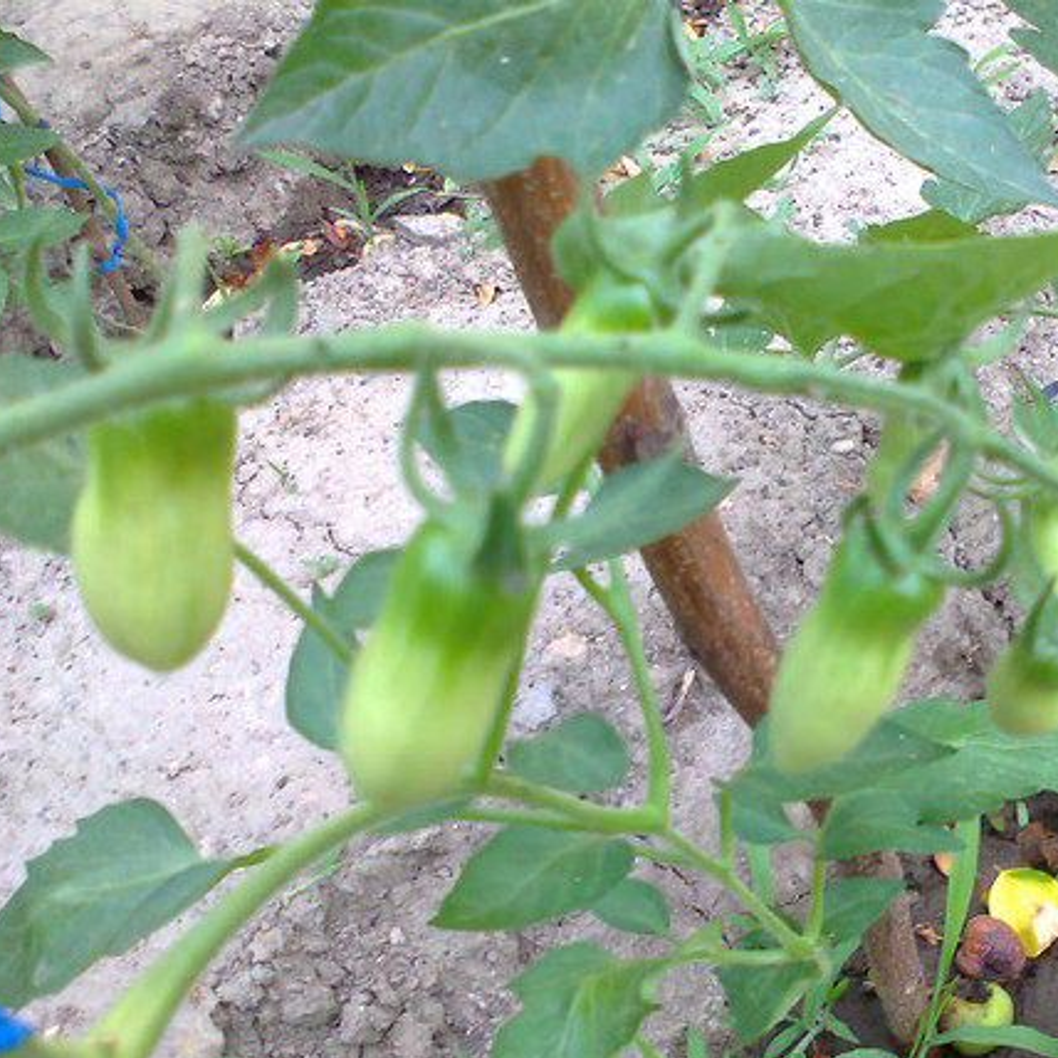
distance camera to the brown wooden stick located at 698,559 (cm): 52.1
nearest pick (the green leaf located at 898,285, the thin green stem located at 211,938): green leaf
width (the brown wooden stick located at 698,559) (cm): 2.9
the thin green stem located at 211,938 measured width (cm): 0.8
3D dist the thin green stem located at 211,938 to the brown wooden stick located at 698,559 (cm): 23.1
